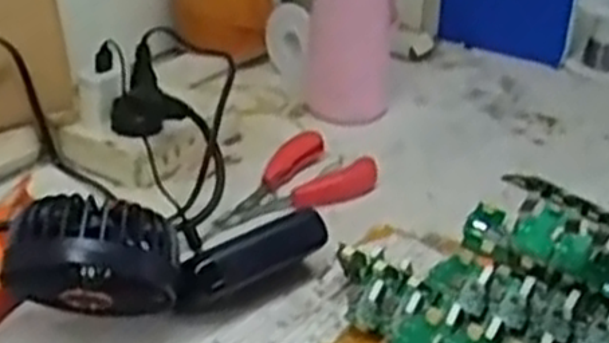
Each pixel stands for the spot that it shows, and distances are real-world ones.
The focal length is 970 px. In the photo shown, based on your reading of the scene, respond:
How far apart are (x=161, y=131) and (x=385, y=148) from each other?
0.159 meters

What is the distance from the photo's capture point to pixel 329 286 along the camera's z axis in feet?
1.838

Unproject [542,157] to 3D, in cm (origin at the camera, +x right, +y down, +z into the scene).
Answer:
(17.4, -1.0, 70.9)

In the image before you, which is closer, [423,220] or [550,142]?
[423,220]

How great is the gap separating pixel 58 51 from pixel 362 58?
22.4 cm

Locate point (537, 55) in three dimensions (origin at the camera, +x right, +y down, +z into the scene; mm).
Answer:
(204, -102, 850)

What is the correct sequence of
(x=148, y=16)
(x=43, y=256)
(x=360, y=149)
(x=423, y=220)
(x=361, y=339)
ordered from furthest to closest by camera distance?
(x=148, y=16) > (x=360, y=149) > (x=423, y=220) > (x=361, y=339) > (x=43, y=256)

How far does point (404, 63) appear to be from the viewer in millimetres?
825

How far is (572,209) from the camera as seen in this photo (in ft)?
1.478

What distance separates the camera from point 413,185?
669 mm

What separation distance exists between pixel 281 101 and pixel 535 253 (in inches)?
12.90

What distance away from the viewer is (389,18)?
727 millimetres

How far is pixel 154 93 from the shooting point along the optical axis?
69.6 cm

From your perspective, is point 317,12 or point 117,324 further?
point 317,12

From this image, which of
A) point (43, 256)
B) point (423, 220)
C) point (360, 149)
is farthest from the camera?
point (360, 149)

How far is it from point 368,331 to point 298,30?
0.349m

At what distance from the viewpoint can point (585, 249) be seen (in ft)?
1.572

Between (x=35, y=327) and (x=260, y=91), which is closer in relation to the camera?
(x=35, y=327)

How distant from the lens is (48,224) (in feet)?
1.518

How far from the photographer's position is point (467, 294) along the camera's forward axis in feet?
1.604

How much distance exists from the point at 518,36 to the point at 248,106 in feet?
0.882

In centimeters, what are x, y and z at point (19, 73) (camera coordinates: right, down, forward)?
(-18.4, -6.4, 62.7)

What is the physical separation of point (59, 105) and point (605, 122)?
1.333ft
